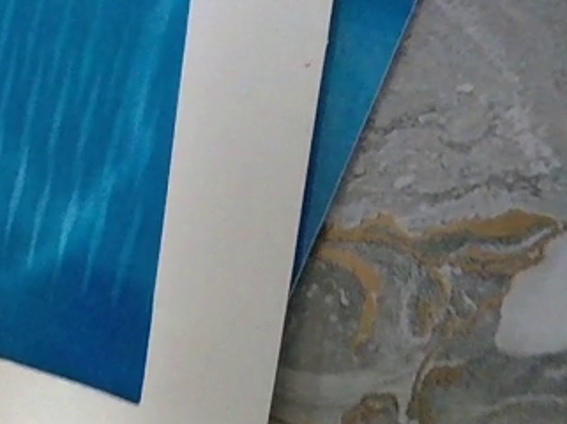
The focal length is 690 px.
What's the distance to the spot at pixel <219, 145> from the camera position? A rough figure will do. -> 0.12 metres
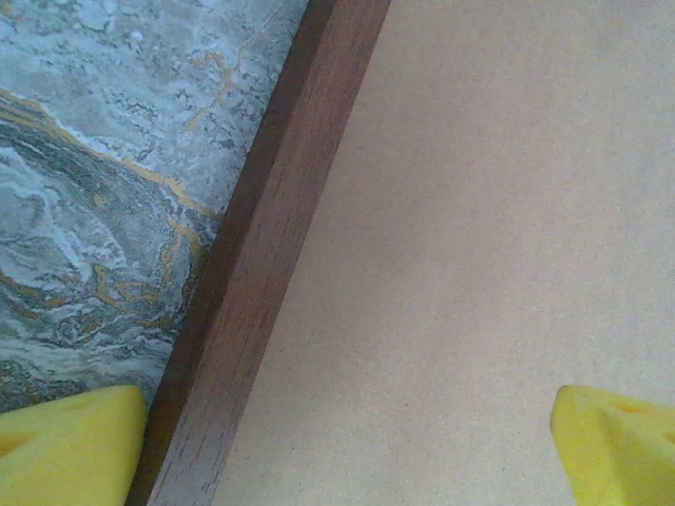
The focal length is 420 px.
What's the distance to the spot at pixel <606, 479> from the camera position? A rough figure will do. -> 0.08 metres
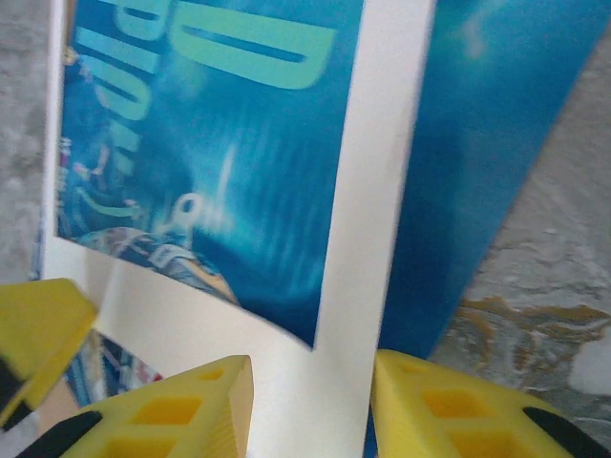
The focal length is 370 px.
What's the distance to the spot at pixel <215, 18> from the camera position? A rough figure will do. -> 0.16 metres
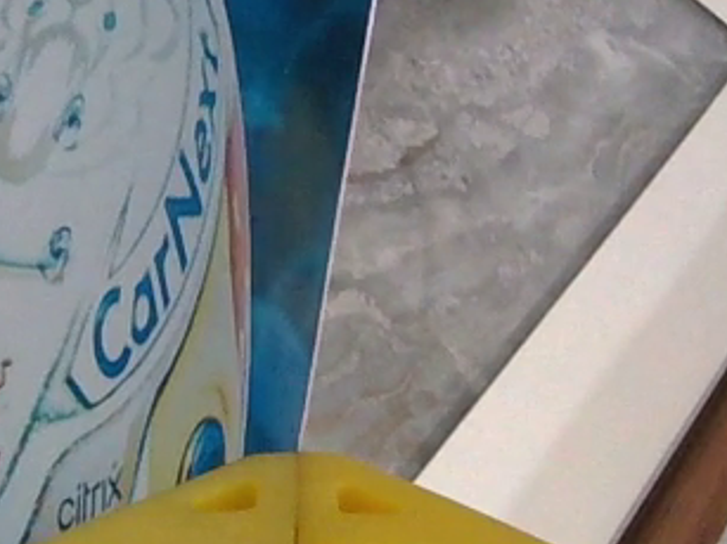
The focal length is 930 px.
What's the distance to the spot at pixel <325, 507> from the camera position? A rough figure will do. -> 0.08 metres
